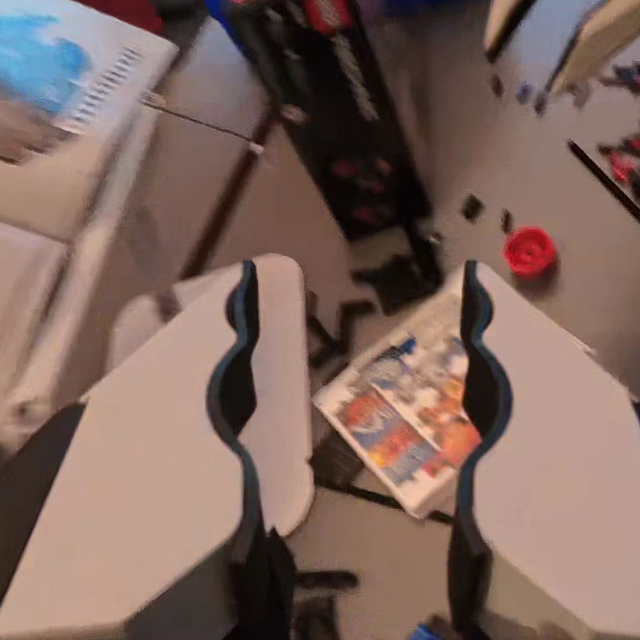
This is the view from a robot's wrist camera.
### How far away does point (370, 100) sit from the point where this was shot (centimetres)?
around 36.9 cm

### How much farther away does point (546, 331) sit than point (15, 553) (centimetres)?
around 3.4 cm

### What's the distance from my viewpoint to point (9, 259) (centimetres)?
around 26.3 cm

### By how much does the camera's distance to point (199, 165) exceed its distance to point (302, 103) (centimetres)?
around 23.4 cm

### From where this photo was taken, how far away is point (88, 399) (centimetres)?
around 9.5 cm

